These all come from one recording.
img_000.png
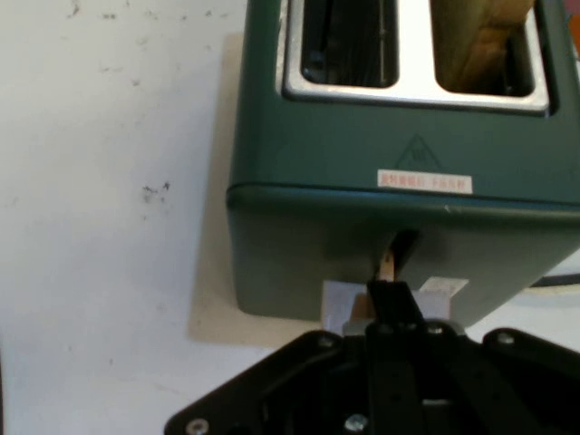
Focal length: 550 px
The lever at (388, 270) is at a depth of 0.211m.
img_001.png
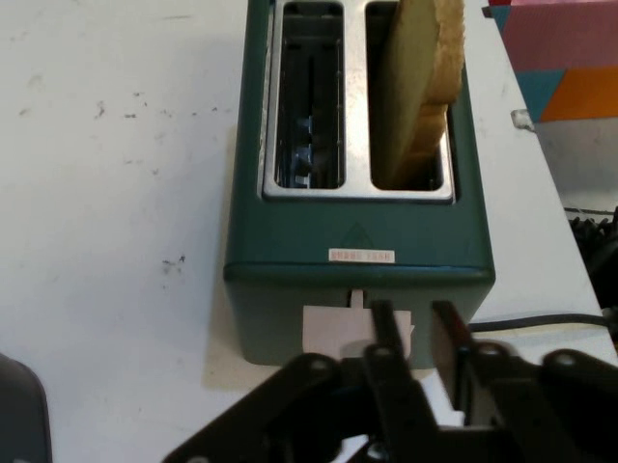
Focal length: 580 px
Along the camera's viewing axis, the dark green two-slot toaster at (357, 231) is 0.272m out.
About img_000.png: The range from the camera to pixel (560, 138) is 0.187m.
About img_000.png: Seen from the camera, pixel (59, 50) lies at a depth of 0.393m.
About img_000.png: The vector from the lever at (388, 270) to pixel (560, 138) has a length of 0.075m.
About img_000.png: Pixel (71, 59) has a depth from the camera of 0.390m.
